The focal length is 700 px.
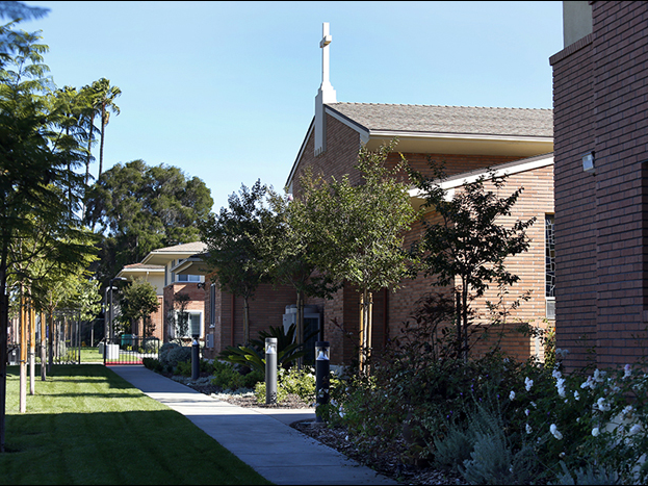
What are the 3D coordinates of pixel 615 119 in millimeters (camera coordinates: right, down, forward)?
(3062, -1302, 7392)

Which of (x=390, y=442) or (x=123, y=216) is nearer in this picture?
(x=390, y=442)

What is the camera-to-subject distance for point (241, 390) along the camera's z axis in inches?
663

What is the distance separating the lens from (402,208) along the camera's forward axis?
12841 millimetres

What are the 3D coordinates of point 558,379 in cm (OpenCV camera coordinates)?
(245, 142, 735)

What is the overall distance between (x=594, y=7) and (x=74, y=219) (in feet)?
24.2

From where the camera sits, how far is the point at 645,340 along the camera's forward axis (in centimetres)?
674

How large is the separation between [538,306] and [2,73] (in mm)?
10981

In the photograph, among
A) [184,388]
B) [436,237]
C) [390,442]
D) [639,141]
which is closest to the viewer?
[639,141]

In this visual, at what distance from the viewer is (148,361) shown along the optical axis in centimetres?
2692

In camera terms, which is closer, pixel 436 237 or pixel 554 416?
pixel 554 416

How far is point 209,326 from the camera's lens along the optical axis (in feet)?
95.3

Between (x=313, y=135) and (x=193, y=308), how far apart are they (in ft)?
71.1

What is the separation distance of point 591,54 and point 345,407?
597 centimetres

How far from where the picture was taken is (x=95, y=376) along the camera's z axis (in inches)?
866

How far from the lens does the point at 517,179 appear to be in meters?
14.7

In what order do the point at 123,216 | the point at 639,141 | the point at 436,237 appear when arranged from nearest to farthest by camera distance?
the point at 639,141 → the point at 436,237 → the point at 123,216

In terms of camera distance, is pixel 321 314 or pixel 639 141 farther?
pixel 321 314

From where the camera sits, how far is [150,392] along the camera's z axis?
55.3 ft

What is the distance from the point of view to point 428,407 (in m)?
8.11

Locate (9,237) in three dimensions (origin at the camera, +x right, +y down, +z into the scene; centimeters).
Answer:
(-338, -6, 757)

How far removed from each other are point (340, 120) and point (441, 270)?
10.1 m

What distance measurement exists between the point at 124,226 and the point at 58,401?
1874 inches
